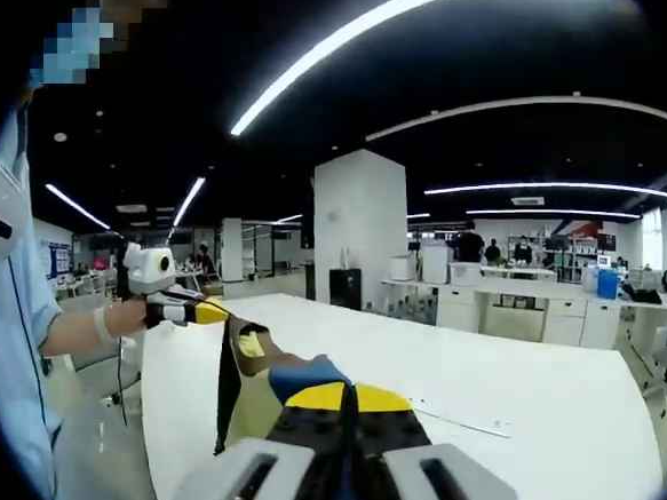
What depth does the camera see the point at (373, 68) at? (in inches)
64.2
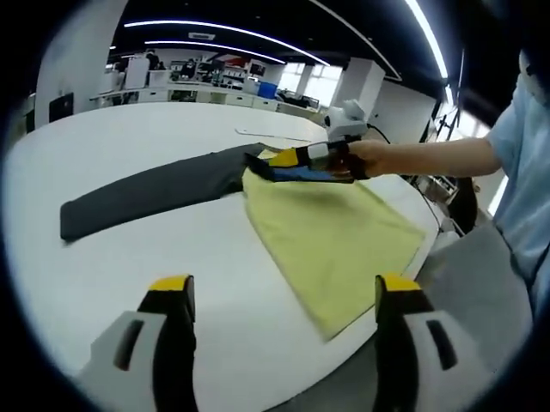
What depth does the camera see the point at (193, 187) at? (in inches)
9.7
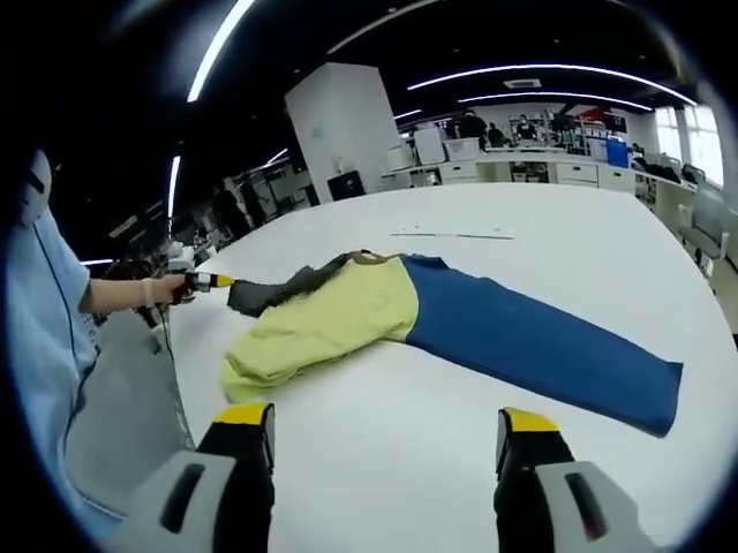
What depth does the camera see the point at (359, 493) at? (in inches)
5.3
